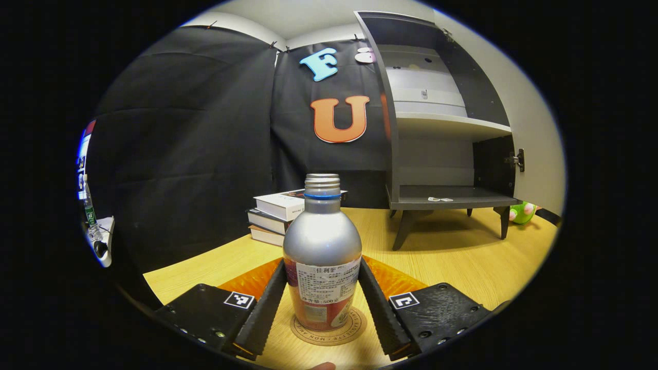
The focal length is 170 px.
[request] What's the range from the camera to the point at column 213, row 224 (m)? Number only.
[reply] 0.656
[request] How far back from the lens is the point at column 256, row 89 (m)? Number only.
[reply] 0.728
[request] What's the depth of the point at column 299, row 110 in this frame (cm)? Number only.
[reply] 79.8
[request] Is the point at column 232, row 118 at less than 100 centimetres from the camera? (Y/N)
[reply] Y
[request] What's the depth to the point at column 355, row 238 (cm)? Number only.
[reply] 10.8
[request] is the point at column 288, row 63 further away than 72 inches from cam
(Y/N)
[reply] N
